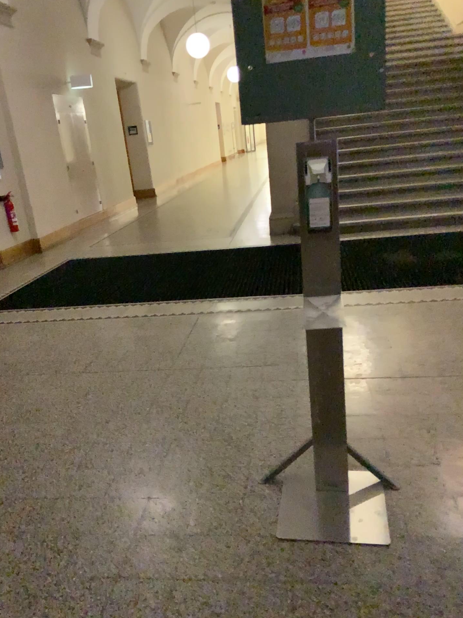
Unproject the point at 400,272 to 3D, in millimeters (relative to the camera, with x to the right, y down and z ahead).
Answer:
(1526, -333, 4652)

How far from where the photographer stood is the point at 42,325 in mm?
4334

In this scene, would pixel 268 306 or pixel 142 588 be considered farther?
pixel 268 306

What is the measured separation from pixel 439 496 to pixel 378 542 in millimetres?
355

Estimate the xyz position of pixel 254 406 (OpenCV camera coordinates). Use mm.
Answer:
(122, 519, 2763)

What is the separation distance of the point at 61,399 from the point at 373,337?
2003 millimetres

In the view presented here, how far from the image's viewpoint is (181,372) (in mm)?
3248

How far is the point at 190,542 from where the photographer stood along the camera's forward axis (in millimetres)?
1877

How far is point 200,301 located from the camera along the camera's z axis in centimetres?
457

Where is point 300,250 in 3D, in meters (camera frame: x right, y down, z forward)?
(0.23, -0.20, 1.74)

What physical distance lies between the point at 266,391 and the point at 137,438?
761 mm

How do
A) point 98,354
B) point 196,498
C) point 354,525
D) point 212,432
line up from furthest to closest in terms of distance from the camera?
1. point 98,354
2. point 212,432
3. point 196,498
4. point 354,525

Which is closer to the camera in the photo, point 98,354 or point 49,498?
point 49,498

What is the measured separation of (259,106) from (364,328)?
7.02 ft

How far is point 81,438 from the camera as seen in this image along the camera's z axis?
8.57 feet

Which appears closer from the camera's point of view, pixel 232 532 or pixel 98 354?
pixel 232 532

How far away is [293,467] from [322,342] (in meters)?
0.67

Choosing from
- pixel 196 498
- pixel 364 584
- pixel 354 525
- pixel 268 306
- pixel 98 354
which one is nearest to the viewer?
pixel 364 584

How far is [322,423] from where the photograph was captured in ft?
6.64

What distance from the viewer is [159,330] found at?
3970mm

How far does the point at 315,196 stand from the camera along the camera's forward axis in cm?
159

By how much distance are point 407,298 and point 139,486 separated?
8.75 ft

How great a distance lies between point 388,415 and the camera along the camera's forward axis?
2.53 meters
